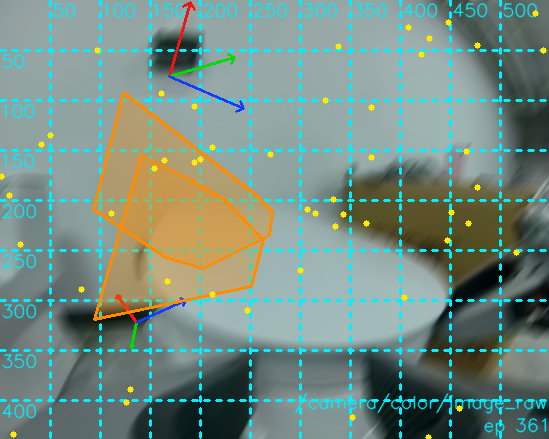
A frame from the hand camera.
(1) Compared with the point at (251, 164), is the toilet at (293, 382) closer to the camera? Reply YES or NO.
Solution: YES
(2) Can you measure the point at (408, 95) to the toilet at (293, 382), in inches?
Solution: 61.2
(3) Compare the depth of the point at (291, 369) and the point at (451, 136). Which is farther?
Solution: point at (451, 136)
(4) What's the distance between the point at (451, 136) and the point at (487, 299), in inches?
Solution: 73.4
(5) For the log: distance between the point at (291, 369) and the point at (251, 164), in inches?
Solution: 32.3
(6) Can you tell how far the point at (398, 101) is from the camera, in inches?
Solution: 40.3
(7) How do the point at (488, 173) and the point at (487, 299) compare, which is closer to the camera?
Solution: point at (487, 299)
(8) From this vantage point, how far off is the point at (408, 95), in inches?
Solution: 41.1
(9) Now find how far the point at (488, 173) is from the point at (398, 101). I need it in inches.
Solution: 71.8
